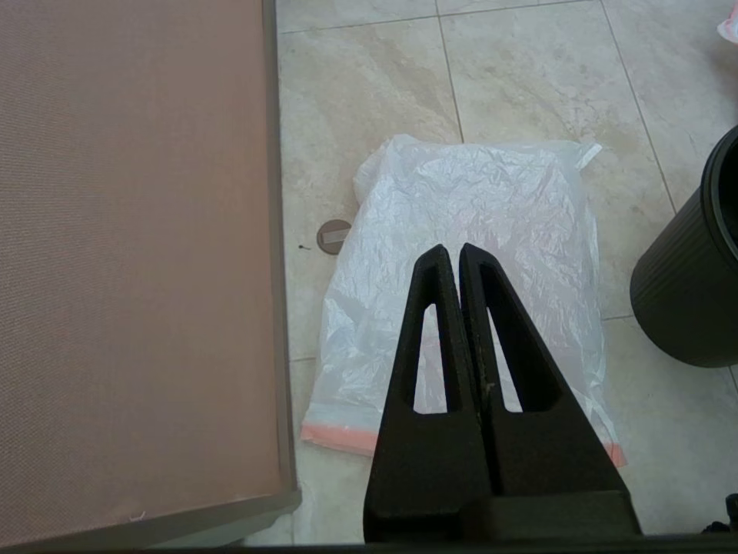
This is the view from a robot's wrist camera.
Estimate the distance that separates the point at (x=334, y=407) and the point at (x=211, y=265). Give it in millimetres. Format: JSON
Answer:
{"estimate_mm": 217}
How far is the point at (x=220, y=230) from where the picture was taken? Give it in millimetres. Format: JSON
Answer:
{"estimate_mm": 515}
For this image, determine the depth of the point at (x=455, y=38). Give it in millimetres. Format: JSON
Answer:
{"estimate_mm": 901}
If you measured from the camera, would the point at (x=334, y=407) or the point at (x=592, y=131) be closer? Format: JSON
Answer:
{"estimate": "point at (x=334, y=407)"}
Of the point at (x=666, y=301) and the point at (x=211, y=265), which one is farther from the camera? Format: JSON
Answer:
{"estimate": "point at (x=666, y=301)"}
